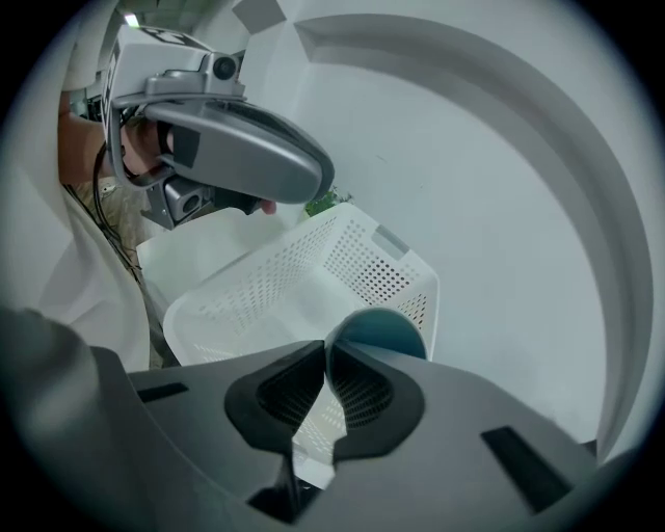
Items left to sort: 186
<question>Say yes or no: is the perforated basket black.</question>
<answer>No, the perforated basket is white.</answer>
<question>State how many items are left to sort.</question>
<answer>There are 186 items left to sort.</answer>
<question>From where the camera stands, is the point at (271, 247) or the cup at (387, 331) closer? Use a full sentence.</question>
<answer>Of the point at (271, 247) and the cup at (387, 331), the one in front from the camera's view is the cup at (387, 331).</answer>
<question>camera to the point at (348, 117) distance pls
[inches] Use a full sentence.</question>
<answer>In camera coordinates, the point at (348, 117) has a depth of 18.7 inches.</answer>
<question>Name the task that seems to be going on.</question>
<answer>Moving a cup at a basket</answer>
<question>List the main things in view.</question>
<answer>White basket, blue-grey cup, grippers, green plant, person's arm</answer>
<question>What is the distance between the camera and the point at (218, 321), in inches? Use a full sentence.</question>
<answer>The point at (218, 321) appears at a camera distance of 6.7 inches.</answer>
